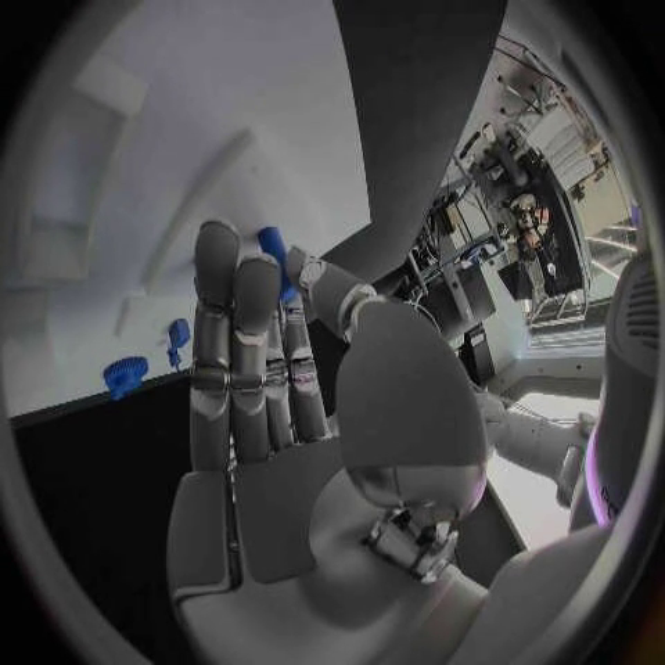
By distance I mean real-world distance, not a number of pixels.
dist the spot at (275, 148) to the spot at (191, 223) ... 2.2 inches
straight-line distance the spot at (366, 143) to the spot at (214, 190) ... 3.9 inches
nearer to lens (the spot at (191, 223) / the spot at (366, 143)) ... the spot at (191, 223)
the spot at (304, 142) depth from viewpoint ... 3.1 inches
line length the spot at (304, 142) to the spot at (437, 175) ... 7.0 inches
